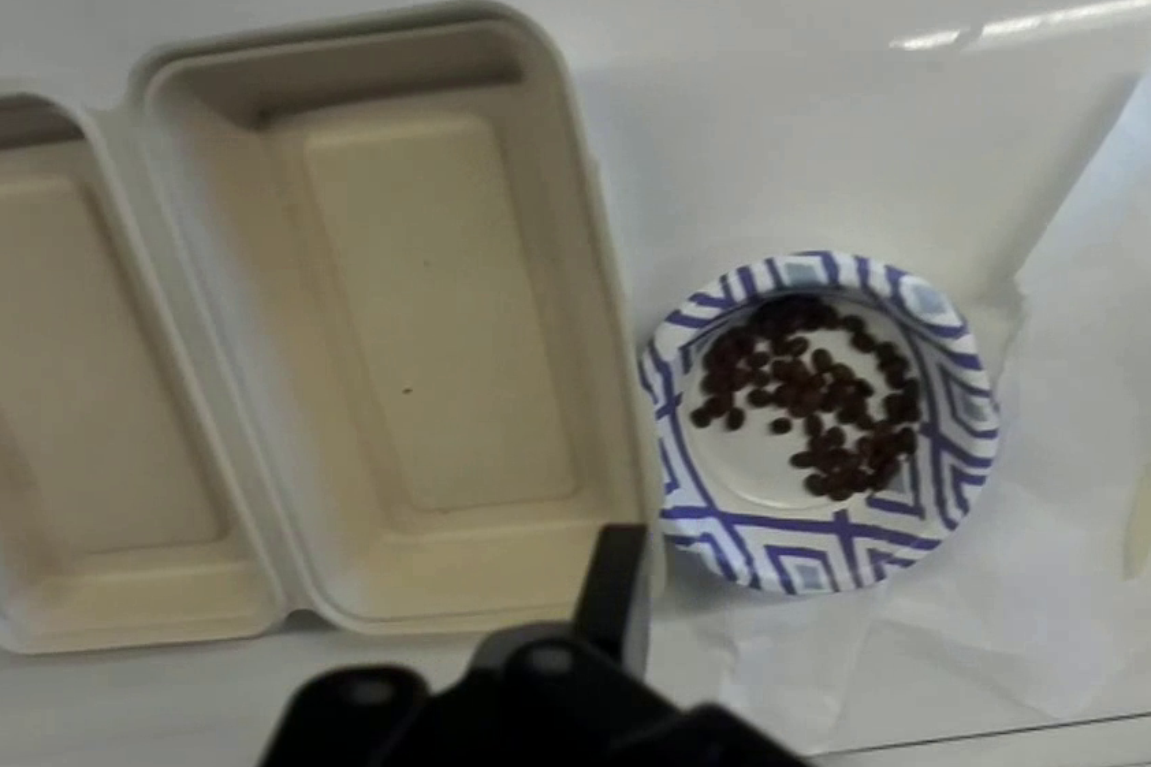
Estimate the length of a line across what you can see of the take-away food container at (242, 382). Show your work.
Physical size ~ 22.7 cm
Edge pixels: (192, 46), (275, 619)
Apparent size = sqrt((275 - 192)**2 + (619 - 46)**2) = 579 px
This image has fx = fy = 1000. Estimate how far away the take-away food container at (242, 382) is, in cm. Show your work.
Depth = focal length * physical size / apparent size = 1000 * 22.7 / 579 = 39.2 cm
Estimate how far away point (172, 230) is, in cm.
35.8
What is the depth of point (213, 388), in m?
0.39
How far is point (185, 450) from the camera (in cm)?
43.1
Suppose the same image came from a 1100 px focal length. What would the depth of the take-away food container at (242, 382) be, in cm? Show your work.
Depth = focal length * physical size / apparent size = 1100 * 22.7 / 579 = 43.1 cm
